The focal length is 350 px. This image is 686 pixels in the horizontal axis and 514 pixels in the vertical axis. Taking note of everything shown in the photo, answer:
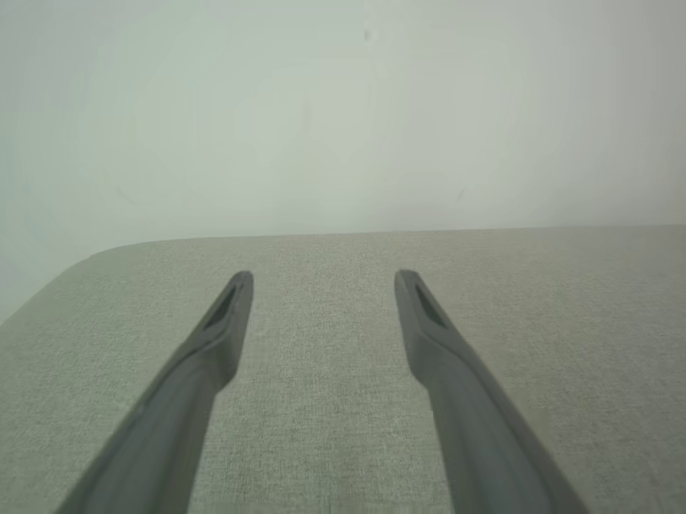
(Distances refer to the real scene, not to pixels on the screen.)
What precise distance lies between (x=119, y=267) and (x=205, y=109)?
0.285m

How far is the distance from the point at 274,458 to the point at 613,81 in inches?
28.49

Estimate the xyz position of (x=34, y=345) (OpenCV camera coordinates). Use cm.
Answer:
(-26.8, 7.7, 27.3)

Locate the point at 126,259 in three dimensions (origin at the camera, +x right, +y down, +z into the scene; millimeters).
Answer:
(-270, 3, 412)

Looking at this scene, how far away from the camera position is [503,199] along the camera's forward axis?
0.645 m

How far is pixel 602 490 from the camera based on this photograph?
18.2cm

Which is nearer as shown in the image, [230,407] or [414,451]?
[414,451]

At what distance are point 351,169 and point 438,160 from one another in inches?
5.81

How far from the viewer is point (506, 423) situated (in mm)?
62

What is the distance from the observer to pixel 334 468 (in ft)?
0.617

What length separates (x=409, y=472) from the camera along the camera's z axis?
0.618ft

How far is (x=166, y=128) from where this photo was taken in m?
0.539

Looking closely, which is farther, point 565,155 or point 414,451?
point 565,155

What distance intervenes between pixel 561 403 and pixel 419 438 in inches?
3.88

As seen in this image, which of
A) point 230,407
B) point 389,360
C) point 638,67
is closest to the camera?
point 230,407

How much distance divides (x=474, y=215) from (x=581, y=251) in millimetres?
251

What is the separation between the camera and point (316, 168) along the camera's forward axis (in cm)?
59.0

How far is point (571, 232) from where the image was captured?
47.8 centimetres

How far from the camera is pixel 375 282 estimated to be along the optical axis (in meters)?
0.340

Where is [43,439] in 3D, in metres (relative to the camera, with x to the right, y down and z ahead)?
(-0.190, 0.116, 0.196)

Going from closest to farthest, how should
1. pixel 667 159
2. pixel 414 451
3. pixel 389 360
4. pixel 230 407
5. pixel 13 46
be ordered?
pixel 414 451 < pixel 230 407 < pixel 389 360 < pixel 13 46 < pixel 667 159

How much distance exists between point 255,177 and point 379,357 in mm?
429

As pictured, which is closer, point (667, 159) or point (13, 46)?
point (13, 46)
